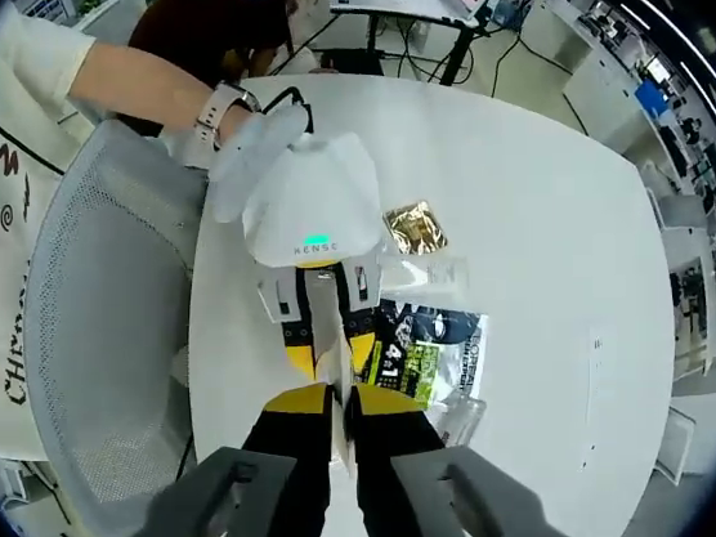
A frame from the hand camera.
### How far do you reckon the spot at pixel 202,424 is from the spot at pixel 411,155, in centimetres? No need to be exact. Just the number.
43

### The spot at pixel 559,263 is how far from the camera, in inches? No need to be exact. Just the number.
13

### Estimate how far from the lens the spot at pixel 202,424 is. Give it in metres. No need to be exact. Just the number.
0.23

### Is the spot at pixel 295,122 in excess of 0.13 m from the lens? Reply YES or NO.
NO

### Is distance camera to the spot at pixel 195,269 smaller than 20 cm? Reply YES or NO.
NO

